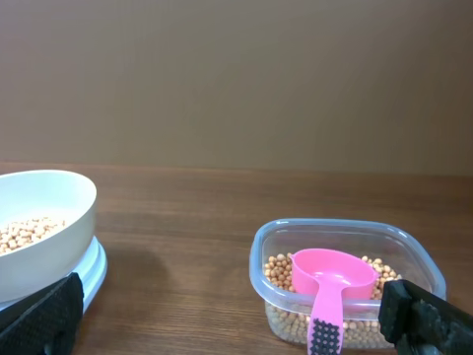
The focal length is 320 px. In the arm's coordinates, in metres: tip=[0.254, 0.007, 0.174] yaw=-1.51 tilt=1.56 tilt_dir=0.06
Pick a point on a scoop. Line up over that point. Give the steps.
Scoop: at (329, 264)
Spot straight below the gripper: below the image
Error right in the image ≈ 0.093 m
Error up in the image ≈ 0.182 m
Image right, in the arm's axes = (cos(yaw), sin(yaw)) = (cos(-1.51), sin(-1.51)) = (0.061, -0.998)
Image up, in the arm's axes = (-sin(yaw), cos(yaw)) = (0.998, 0.061)
Move = error right * image right + error up * image up = 0.093 * (0.061, -0.998) + 0.182 * (0.998, 0.061) = (0.187, -0.082) m
Target = tip + move = (0.254, 0.007) + (0.187, -0.082) = (0.441, -0.075) m
Distance to move = sqrt(0.187^2 + (-0.082)^2) = 0.204 m
Lined up before moving (within 0.02 m)? 0.204 >= 0.02, so no
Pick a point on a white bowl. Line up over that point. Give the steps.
White bowl: at (20, 196)
Spot straight below the gripper: below the image
Error right in the image ≈ -0.254 m
Error up in the image ≈ 0.253 m
Image right, in the arm's axes = (cos(yaw), sin(yaw)) = (cos(-1.51), sin(-1.51)) = (0.061, -0.998)
Image up, in the arm's axes = (-sin(yaw), cos(yaw)) = (0.998, 0.061)
Move = error right * image right + error up * image up = -0.254 * (0.061, -0.998) + 0.253 * (0.998, 0.061) = (0.237, 0.269) m
Target = tip + move = (0.254, 0.007) + (0.237, 0.269) = (0.491, 0.276) m
Distance to move = sqrt(0.237^2 + 0.269^2) = 0.359 m
Lined up before moving (within 0.02 m)? 0.359 >= 0.02, so no
